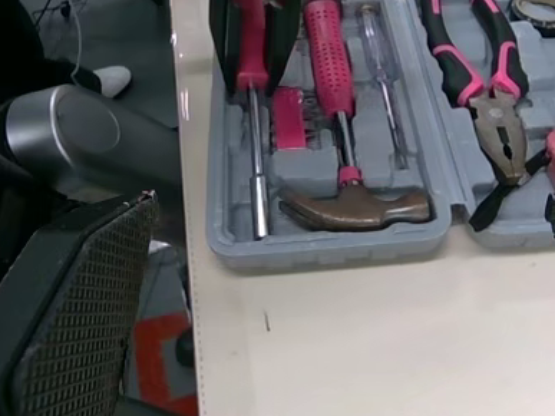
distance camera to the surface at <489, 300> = 25.9 cm
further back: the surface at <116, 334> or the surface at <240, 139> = The surface at <240, 139>
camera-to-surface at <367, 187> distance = 28.6 cm
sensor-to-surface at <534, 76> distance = 31.3 cm
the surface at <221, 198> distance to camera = 28.3 cm
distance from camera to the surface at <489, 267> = 26.7 cm
